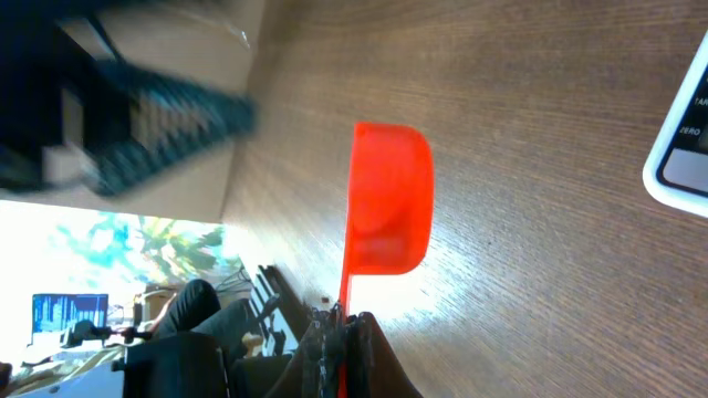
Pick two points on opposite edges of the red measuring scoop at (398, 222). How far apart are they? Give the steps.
Real size: about 2.7 cm
Endpoints: (348, 218), (430, 225)
Size in pixels = sqrt((430 - 348)^2 + (225 - 218)^2) = 82 px
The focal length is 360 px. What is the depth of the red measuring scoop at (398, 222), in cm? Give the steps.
Depth = focal length * real size / size in pixels = 360 * 2.7 / 82 = 11.9 cm
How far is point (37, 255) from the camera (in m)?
1.99
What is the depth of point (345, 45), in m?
0.41
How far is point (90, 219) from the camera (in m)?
2.06
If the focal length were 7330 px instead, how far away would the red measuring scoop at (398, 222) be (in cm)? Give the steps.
Depth = focal length * real size / size in pixels = 7330 * 2.7 / 82 = 241.4 cm
